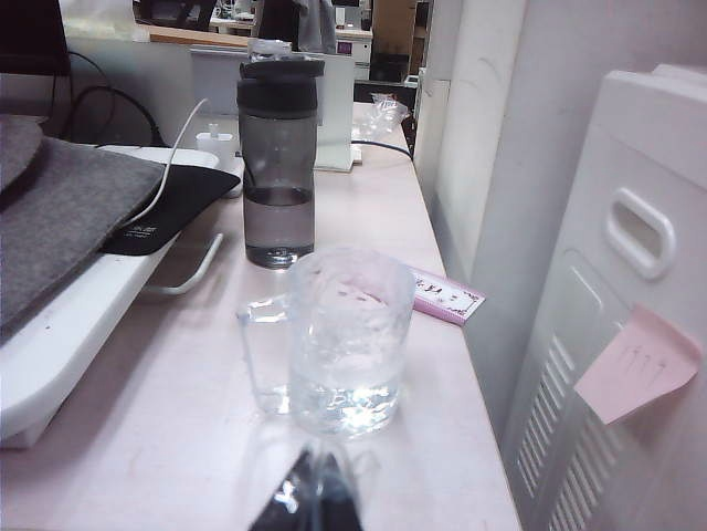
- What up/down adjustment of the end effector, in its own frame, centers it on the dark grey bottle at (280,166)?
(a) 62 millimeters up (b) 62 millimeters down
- b
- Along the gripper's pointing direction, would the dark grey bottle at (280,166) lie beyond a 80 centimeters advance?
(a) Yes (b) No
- b
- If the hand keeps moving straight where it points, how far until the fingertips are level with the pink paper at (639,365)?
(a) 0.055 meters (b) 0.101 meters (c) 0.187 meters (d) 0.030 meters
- c
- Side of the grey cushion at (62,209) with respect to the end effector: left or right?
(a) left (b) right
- a
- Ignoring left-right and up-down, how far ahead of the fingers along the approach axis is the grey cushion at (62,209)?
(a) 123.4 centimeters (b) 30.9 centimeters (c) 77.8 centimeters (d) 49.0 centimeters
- b
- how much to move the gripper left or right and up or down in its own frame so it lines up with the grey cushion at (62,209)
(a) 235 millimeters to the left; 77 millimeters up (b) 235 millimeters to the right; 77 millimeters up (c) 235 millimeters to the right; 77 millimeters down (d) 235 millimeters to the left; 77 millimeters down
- d
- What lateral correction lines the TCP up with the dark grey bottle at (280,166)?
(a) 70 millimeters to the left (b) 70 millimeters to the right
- a
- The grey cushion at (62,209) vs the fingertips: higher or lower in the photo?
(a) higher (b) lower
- a
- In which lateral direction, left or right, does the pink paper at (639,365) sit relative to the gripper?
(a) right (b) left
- a
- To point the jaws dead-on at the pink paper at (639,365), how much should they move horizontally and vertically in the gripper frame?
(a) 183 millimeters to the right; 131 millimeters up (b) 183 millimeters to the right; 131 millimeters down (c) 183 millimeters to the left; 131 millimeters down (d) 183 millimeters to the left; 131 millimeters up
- b
